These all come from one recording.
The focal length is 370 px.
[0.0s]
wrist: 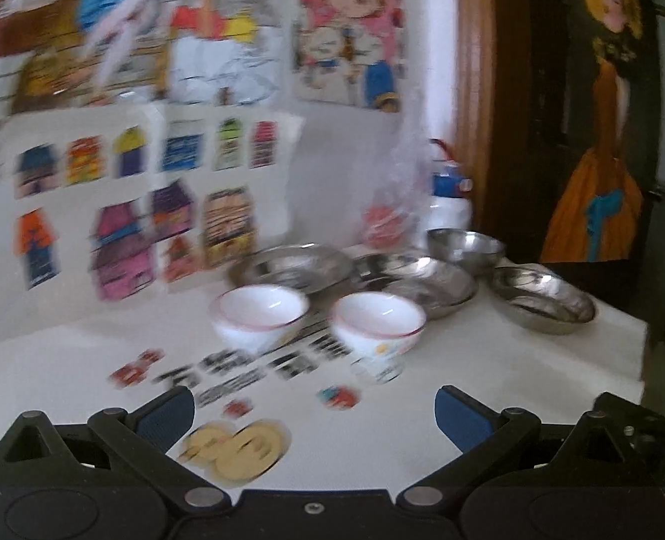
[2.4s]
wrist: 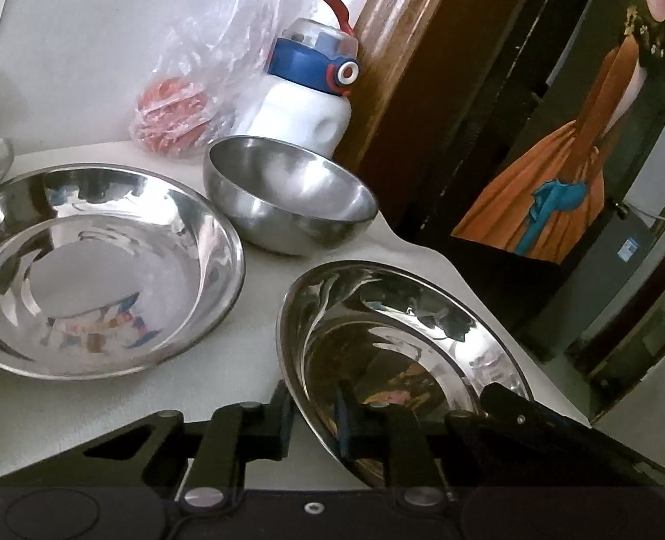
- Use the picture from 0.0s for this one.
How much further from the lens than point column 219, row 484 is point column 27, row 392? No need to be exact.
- Around 36 millimeters
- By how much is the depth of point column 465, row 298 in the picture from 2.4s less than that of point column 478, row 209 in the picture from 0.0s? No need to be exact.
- 362 millimeters
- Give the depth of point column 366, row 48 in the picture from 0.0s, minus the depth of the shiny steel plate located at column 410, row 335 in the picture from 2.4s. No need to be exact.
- 316 millimeters
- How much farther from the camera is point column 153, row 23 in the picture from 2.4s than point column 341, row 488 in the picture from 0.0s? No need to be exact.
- 52 millimeters
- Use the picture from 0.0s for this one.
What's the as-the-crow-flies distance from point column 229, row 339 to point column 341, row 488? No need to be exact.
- Around 181 millimeters
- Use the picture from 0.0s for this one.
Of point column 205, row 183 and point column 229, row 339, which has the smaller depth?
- Point column 229, row 339
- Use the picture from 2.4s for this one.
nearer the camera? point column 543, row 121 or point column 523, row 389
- Point column 523, row 389
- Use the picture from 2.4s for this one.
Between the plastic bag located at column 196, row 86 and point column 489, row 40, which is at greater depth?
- Point column 489, row 40
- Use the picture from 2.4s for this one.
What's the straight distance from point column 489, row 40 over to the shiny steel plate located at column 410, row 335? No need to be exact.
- Around 456 millimeters
